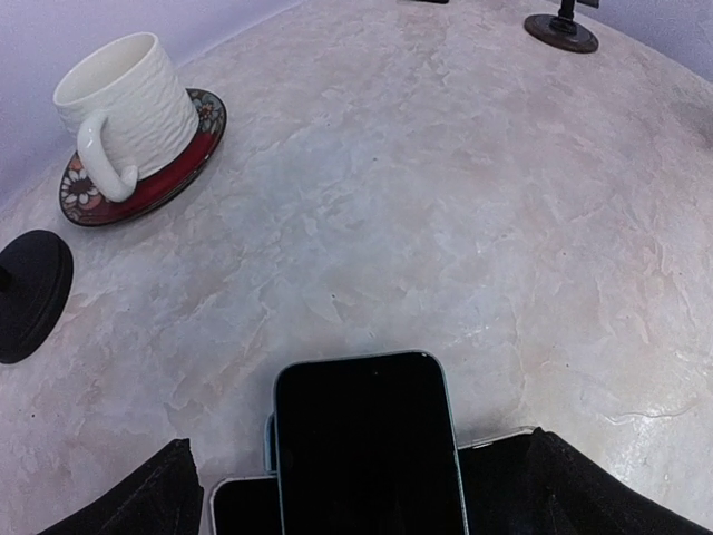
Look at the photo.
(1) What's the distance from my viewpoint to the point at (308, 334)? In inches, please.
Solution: 8.0 inches
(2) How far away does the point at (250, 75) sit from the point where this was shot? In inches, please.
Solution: 13.6 inches
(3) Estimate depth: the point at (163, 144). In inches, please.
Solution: 10.0 inches
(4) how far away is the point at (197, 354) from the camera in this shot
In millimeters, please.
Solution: 202 millimeters
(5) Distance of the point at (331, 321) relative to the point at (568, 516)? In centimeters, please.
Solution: 15.3 centimeters
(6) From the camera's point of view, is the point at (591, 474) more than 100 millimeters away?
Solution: No
